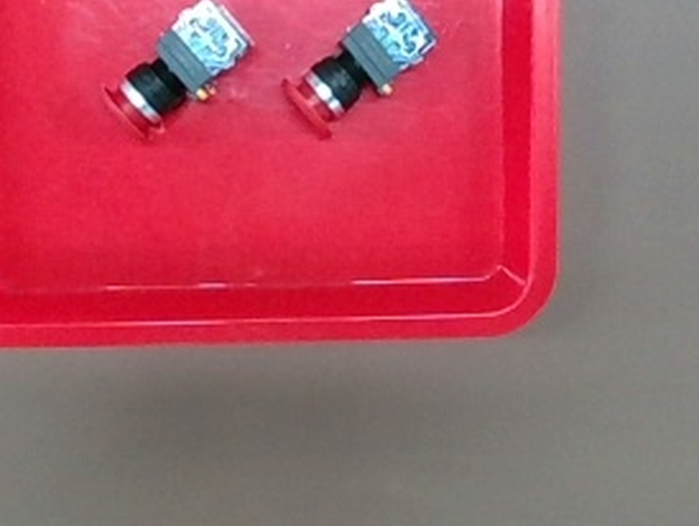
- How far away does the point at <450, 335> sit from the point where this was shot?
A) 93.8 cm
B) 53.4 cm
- B) 53.4 cm
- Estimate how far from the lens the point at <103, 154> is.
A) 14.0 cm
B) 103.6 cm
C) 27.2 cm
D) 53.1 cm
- D) 53.1 cm
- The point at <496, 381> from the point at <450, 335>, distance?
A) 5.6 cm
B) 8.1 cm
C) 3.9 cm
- A) 5.6 cm
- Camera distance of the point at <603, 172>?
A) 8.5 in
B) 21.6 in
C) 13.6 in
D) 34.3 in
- B) 21.6 in
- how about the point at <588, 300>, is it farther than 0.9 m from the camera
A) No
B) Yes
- A) No
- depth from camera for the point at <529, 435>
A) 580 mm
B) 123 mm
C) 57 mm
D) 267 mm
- A) 580 mm
